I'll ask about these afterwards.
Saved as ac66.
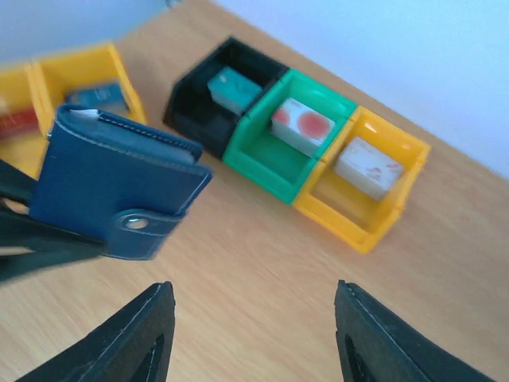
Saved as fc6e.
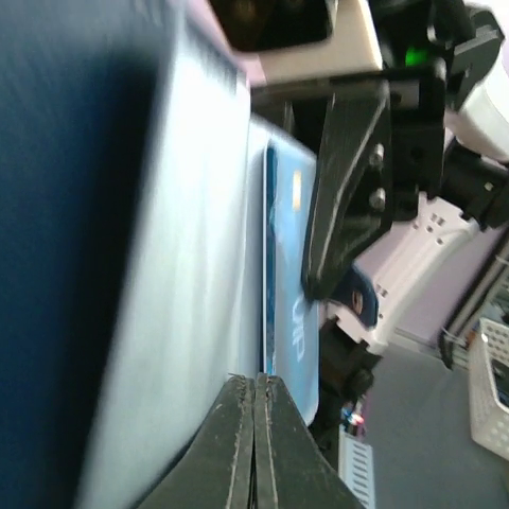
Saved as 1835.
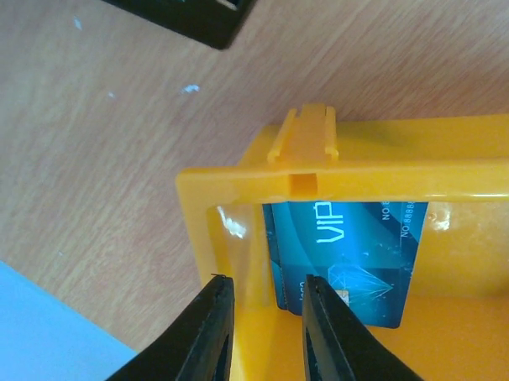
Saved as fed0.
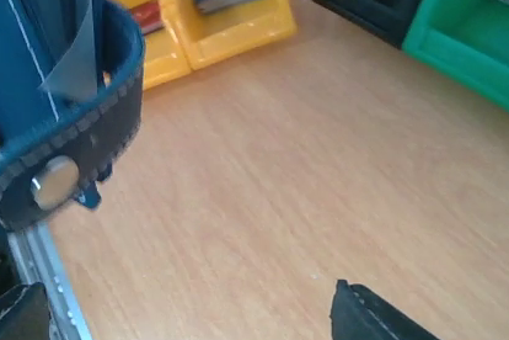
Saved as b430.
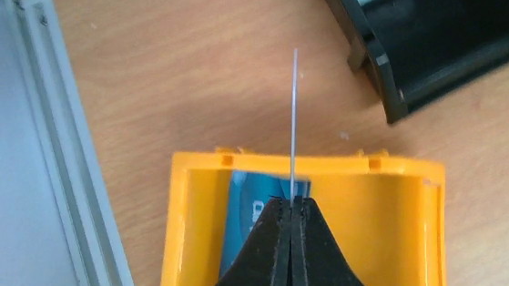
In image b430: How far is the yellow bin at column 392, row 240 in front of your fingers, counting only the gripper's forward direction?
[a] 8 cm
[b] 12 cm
b
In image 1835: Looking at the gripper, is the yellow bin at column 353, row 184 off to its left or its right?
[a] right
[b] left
a
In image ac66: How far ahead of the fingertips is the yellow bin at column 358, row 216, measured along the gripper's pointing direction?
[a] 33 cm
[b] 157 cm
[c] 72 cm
a
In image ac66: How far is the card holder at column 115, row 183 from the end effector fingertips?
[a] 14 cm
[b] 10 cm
b
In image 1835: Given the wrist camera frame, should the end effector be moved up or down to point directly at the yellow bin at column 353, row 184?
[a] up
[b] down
a
